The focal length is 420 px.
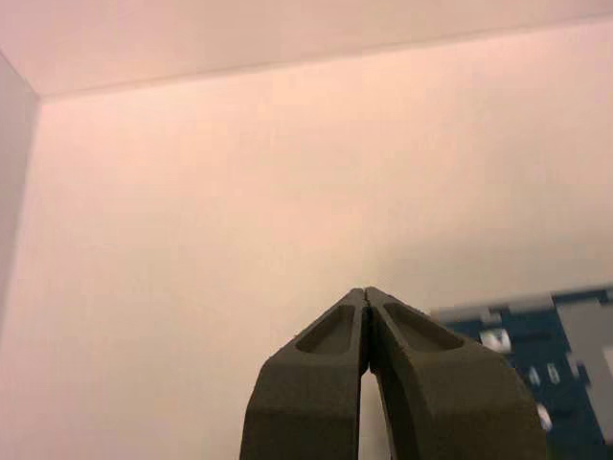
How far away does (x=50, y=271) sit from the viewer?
46.2 centimetres

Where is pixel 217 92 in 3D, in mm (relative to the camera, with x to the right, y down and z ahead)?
(-117, -183, 563)

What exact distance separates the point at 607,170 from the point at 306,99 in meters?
0.381

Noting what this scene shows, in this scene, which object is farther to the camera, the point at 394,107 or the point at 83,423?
the point at 394,107

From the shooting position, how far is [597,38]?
0.563m

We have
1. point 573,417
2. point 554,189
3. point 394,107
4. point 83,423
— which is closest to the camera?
point 573,417

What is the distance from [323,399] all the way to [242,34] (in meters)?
0.540

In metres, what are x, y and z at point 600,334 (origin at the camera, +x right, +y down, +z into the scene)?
(0.228, 0.082, 0.303)

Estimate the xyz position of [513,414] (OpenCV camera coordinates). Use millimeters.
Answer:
(35, 31, 67)

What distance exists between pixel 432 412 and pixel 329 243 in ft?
1.251

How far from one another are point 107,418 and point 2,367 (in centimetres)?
12.2

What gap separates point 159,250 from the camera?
46.3 centimetres

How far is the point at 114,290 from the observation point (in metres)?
0.446

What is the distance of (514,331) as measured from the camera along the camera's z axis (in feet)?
1.012

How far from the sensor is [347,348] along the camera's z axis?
0.302ft

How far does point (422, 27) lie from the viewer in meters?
0.555

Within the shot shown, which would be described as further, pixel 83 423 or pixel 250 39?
pixel 250 39

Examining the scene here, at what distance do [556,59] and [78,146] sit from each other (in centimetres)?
64.6

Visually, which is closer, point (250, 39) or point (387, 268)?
point (387, 268)

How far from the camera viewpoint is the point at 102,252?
1.533 ft

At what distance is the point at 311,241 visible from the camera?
45.4cm

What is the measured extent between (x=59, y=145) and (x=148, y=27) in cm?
18.4

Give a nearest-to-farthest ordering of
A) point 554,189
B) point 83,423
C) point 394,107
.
point 83,423, point 554,189, point 394,107
